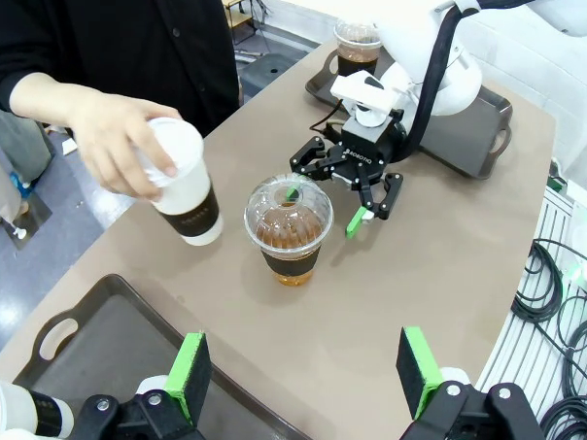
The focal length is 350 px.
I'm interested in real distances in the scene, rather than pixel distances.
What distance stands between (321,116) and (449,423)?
62.5cm

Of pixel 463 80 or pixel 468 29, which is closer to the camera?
pixel 463 80

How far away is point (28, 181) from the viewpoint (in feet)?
5.373

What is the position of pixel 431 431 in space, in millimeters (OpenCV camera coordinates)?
(36, 55, 75)

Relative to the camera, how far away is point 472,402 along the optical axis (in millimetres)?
87

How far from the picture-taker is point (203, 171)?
14.99 inches

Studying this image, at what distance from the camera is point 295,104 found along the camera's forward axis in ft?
2.193

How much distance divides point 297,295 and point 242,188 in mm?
200

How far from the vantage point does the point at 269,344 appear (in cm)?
44.0

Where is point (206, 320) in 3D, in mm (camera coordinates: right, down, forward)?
(-118, 136, 457)

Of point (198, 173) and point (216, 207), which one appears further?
point (216, 207)

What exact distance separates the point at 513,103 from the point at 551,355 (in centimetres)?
56.4

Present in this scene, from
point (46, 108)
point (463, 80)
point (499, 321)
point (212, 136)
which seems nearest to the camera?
point (46, 108)

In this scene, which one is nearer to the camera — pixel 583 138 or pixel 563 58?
pixel 563 58

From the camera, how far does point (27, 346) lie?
1.384 ft

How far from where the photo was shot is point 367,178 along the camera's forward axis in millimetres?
442

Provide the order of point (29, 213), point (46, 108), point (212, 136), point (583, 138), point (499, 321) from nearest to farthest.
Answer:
point (46, 108)
point (499, 321)
point (212, 136)
point (583, 138)
point (29, 213)

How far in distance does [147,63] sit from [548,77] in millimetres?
1525

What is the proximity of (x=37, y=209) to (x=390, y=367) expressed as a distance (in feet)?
6.451

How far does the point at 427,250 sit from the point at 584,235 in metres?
0.494

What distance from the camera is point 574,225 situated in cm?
64.6

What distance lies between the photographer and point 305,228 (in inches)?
13.80

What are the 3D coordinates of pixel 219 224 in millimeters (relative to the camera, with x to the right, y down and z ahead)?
(-105, 7, 490)
